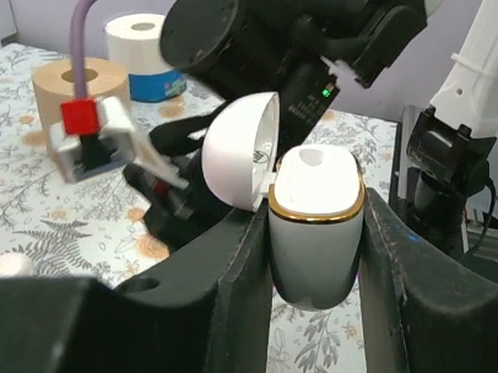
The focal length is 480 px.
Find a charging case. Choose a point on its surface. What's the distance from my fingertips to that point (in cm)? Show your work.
Where the fingertips would meet: pixel (317, 195), depth: about 14.9 cm
Charging case: pixel (315, 193), depth: about 11.0 cm
Ahead = object depth - fingertip depth = 11.0 - 14.9 = -3.9 cm
Right of the fingertips: about 0.0 cm
Down from the fingertips: about -0.5 cm
Total distance = sqrt(ahead^2 + right^2 + down^2) = sqrt((-3.9)^2 + 0.0^2 + (-0.5)^2) = 3.9 cm
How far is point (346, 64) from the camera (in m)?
0.30
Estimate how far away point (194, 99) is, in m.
0.78
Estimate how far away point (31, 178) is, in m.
0.57
